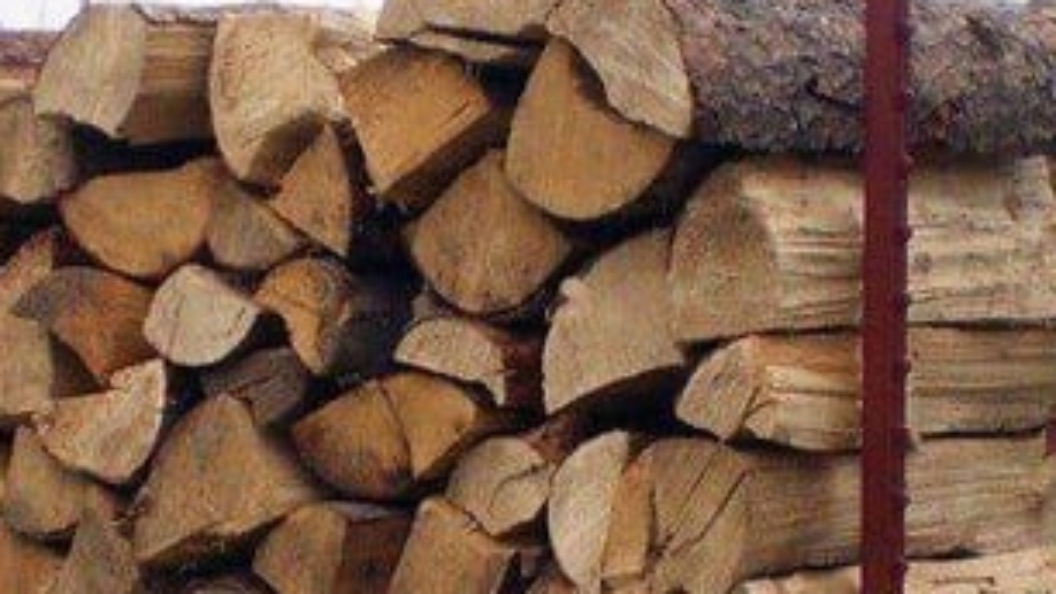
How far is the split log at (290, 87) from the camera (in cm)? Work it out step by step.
Edge pixels: (268, 10), (268, 186)
Real size ~ 24.4 cm
Size in pixels = 186 - 10 = 176 px
Focal length ~ 3030 px
Depth = focal length * real size / size in pixels = 3030 * 24.4 / 176 = 420.1 cm
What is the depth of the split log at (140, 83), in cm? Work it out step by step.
Edge pixels: (38, 74), (208, 74)
Real size ~ 24.4 cm
Size in pixels = 208 - 38 = 170 px
Depth = focal length * real size / size in pixels = 3030 * 24.4 / 170 = 434.9 cm
